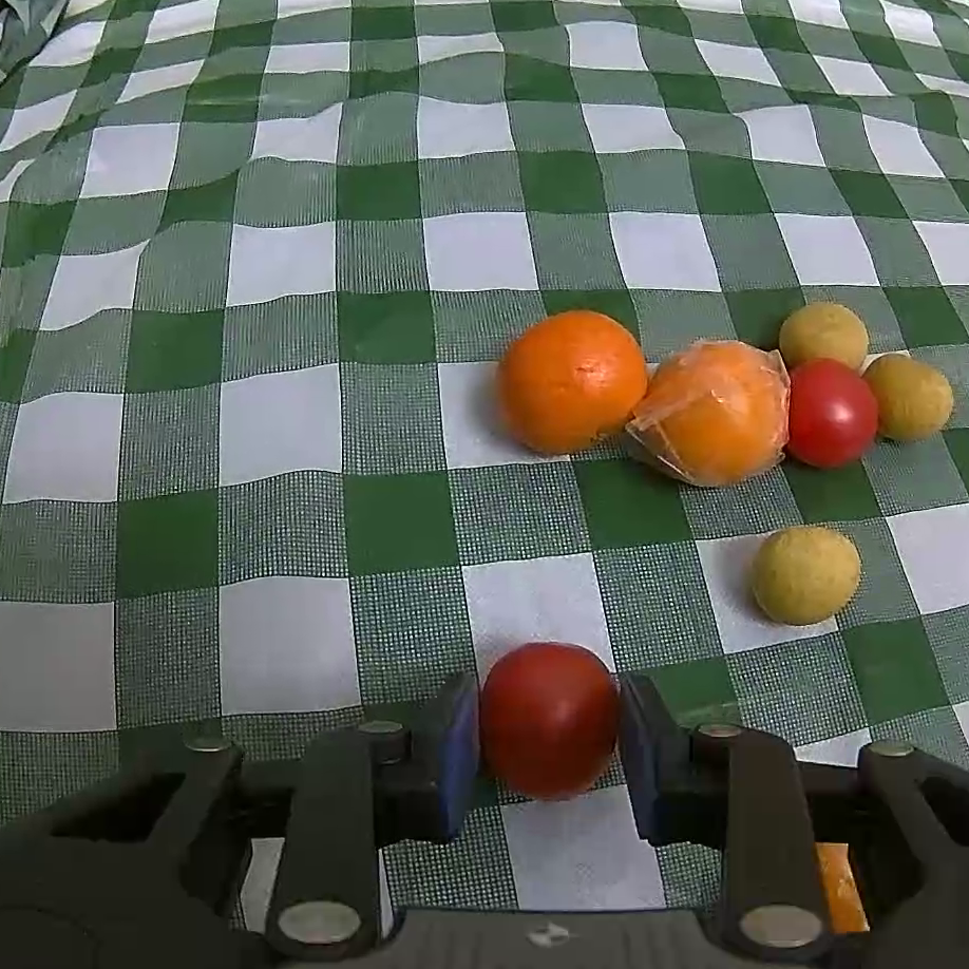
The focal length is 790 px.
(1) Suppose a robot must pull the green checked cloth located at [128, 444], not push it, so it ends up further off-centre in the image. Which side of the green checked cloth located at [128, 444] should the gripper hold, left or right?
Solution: Left
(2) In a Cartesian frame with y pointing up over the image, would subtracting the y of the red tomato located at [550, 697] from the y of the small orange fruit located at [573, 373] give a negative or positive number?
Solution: Positive
